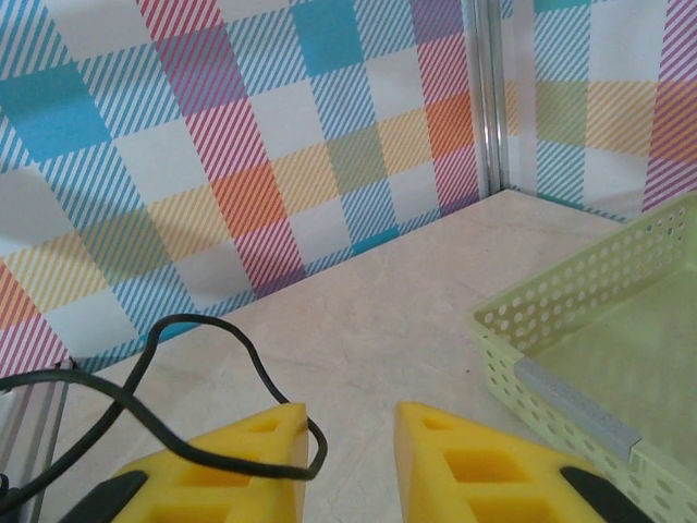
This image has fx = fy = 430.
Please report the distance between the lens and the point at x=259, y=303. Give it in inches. 23.1 in
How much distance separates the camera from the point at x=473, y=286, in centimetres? 50.4 cm
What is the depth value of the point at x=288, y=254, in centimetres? 66.0 cm
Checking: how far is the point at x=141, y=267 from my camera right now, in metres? 0.576 m
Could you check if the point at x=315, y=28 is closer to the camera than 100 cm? Yep
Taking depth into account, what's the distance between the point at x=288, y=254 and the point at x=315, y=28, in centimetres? 31.4 cm
